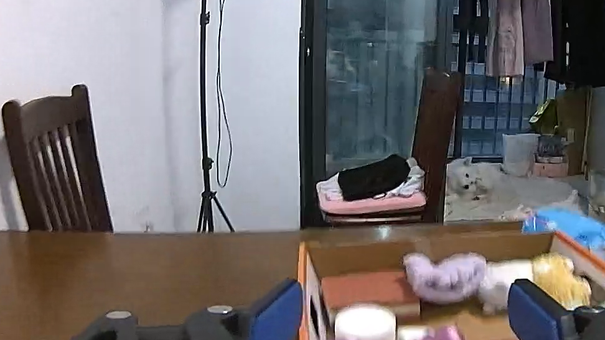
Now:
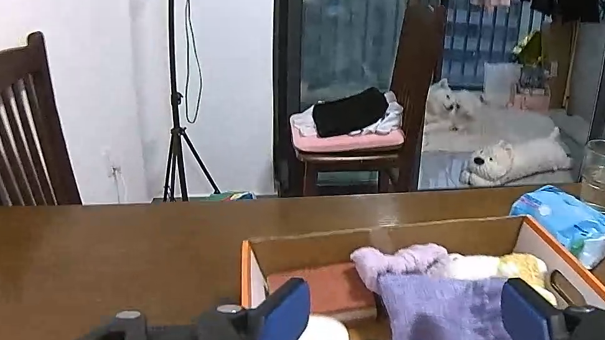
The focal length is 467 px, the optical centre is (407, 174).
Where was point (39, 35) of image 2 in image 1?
[83, 88]
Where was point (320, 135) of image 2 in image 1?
[346, 199]
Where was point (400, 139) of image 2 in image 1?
[422, 201]
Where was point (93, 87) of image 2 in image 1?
[128, 147]
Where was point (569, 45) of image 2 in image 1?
[584, 112]
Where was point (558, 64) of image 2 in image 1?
[574, 130]
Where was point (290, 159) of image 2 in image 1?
[317, 226]
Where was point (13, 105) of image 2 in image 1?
[59, 148]
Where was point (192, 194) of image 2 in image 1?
hidden
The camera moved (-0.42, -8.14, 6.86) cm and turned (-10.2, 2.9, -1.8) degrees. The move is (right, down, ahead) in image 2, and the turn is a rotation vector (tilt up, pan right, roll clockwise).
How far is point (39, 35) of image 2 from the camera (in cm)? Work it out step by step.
In image 1: (83, 88)
Lens distortion: too large to triangulate
Estimated depth ≈ 78.4 cm
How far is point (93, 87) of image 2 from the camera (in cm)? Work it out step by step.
In image 1: (128, 147)
Lens distortion: too large to triangulate
Estimated depth ≈ 122.2 cm
